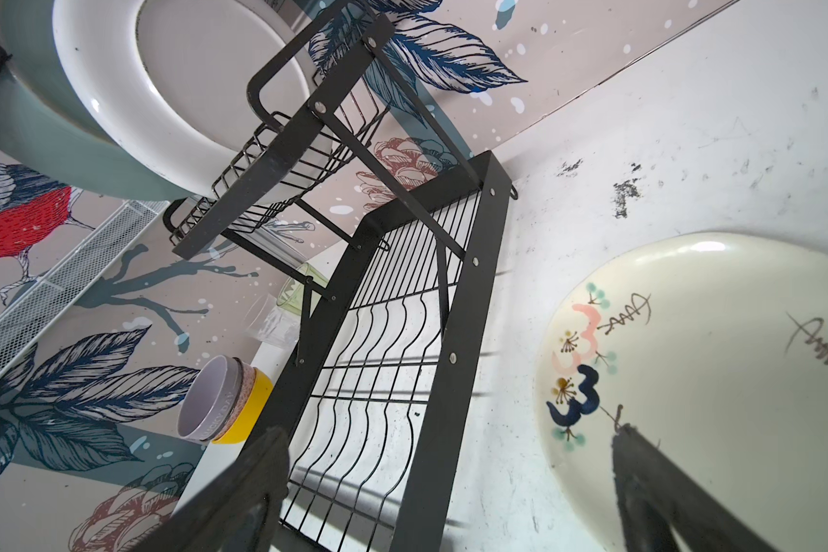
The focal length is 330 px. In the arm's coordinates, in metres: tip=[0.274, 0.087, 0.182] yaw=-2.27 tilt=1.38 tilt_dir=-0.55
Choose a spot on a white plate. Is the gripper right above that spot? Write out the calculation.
White plate: pixel (786, 429)
Spot straight below the gripper: (637, 545)
Error right in the picture ≈ 0.092 m
Error up in the picture ≈ 0.033 m
Picture right, in the arm's axes = (cos(yaw), sin(yaw)) = (cos(-2.27), sin(-2.27)) = (-0.644, -0.765)
Picture up, in the arm's axes = (-sin(yaw), cos(yaw)) = (0.765, -0.644)
Move = error right × picture right + error up × picture up = 0.092 × (-0.644, -0.765) + 0.033 × (0.765, -0.644) = (-0.034, -0.092) m
Goal = tip + move = (0.274, 0.087) + (-0.034, -0.092) = (0.240, -0.005) m
Distance to move = √((-0.034)² + (-0.092)²) = 0.098 m
Lined up (within 0.02 m)? 0.098 ≥ 0.02, so no
